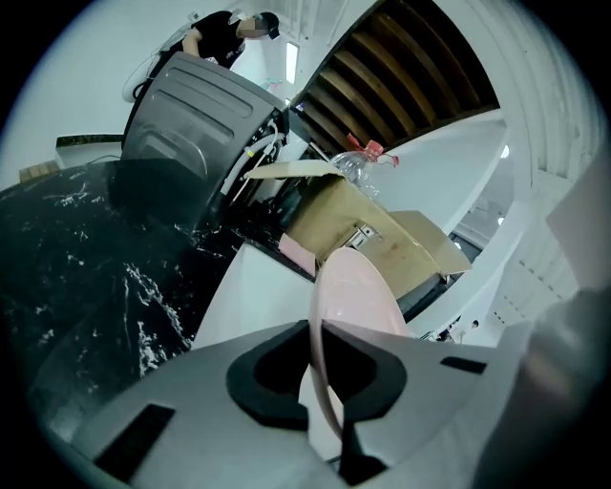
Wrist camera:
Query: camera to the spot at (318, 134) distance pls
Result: 180.9 centimetres.
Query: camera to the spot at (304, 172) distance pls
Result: 31.6 centimetres.
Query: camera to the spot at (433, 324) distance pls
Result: 100.7 centimetres.
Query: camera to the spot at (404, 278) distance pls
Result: 48.9 centimetres.
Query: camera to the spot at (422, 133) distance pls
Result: 105.1 centimetres.
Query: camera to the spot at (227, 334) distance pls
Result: 12.0 centimetres.
